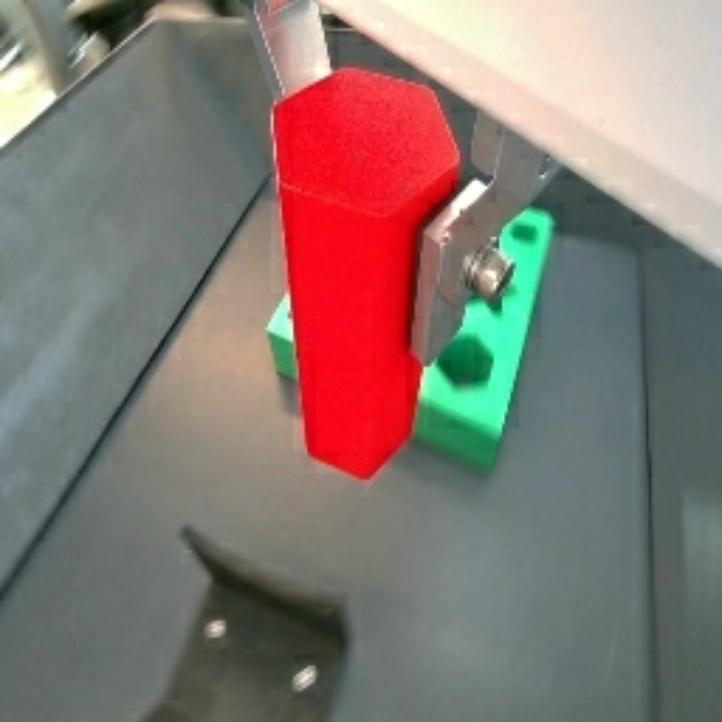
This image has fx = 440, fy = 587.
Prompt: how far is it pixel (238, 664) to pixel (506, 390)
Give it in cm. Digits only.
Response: 26.8

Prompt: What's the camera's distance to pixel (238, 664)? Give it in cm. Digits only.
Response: 32.6

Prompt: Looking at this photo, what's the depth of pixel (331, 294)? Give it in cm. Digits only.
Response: 12.1

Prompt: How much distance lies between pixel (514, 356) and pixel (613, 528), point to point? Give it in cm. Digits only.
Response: 13.2

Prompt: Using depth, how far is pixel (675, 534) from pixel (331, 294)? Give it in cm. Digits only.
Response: 35.1

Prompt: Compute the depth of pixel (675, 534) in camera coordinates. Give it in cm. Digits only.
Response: 33.5

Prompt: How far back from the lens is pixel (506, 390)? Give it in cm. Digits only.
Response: 37.5

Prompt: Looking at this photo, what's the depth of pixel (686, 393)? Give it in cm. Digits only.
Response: 38.2

